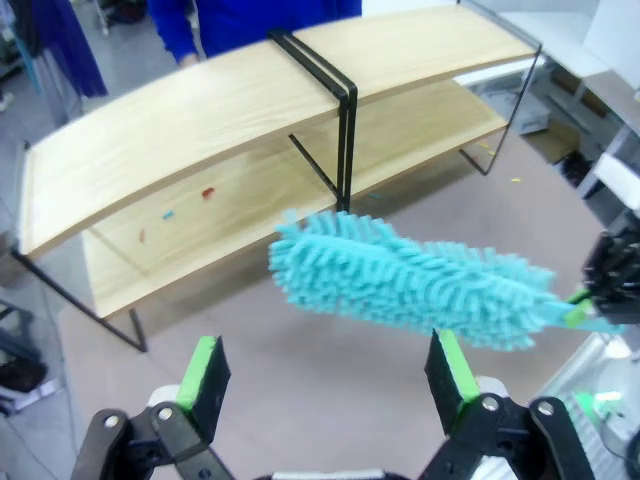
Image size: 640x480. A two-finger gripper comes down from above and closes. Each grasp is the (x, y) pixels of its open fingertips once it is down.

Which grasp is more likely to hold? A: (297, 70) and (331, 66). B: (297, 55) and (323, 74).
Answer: A

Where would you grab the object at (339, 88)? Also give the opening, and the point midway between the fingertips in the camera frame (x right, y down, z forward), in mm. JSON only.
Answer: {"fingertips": [[293, 77], [335, 62]], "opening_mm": 62, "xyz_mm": [-7, -222, 421]}

